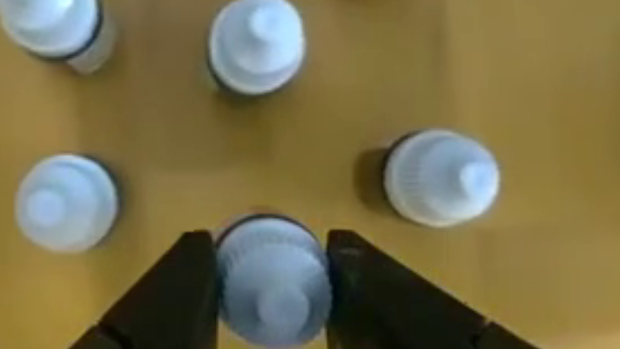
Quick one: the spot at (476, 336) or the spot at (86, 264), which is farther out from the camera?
The spot at (86, 264)
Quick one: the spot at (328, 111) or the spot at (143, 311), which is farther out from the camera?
The spot at (328, 111)
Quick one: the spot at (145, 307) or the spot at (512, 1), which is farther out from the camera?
The spot at (512, 1)
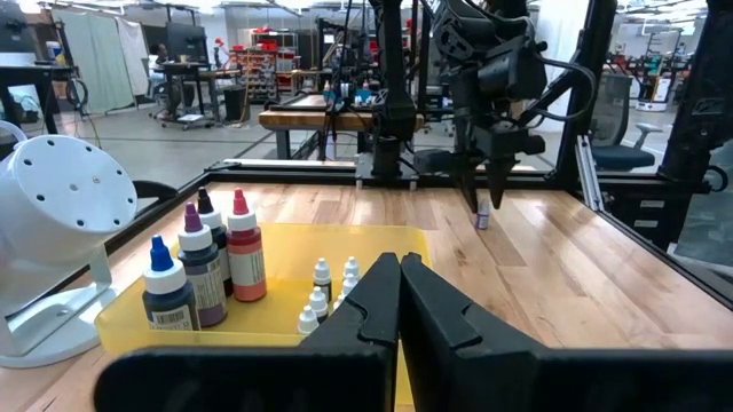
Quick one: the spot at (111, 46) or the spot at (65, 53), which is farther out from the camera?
The spot at (111, 46)
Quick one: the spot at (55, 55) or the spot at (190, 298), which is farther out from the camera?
The spot at (55, 55)
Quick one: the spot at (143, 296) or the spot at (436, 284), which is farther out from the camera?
The spot at (143, 296)
